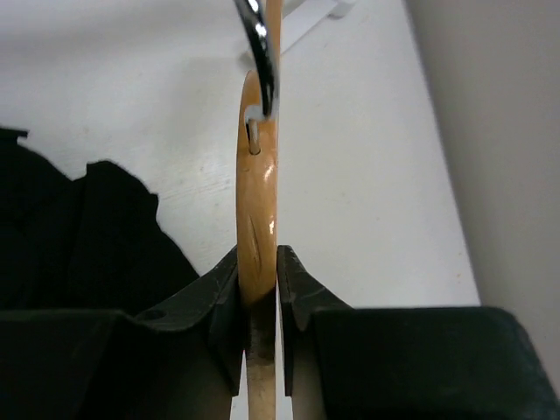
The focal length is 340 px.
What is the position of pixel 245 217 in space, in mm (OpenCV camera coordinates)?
(-11, 1, 99)

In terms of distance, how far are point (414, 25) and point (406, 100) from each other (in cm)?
13.9

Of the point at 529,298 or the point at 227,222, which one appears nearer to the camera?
the point at 227,222

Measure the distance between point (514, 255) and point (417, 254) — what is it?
0.187m

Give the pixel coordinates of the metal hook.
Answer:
(260, 52)

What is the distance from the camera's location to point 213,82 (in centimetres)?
37.8

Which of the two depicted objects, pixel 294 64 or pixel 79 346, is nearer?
pixel 79 346

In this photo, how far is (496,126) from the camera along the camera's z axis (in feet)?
1.739

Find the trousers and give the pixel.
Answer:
(79,236)

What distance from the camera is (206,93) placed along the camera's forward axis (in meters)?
0.373

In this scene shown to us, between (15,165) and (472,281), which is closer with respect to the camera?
(15,165)

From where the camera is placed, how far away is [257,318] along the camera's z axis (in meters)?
0.105

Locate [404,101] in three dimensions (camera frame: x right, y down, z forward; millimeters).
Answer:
(190, -177, 529)

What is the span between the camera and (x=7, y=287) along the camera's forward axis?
0.796ft

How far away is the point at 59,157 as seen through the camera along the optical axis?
11.84 inches

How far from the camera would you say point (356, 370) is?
0.100 feet

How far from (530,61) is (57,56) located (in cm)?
57.8

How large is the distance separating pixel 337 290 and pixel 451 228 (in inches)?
10.02

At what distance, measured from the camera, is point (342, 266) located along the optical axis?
0.444 meters
